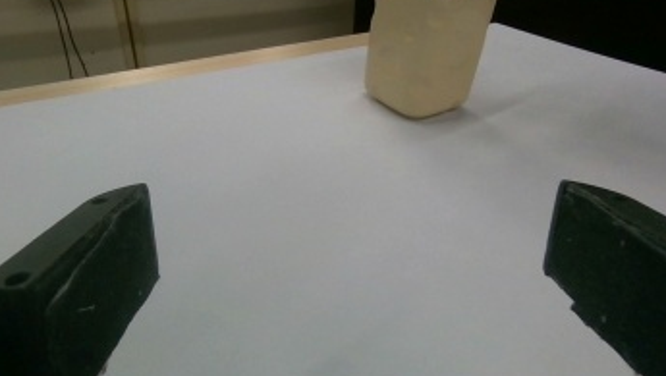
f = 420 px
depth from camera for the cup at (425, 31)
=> 13.0 inches.
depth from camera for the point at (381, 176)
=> 12.1 inches.
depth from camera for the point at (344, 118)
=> 14.8 inches.
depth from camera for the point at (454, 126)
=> 15.0 inches.
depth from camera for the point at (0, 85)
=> 46.0 inches.
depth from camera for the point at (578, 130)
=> 15.6 inches.
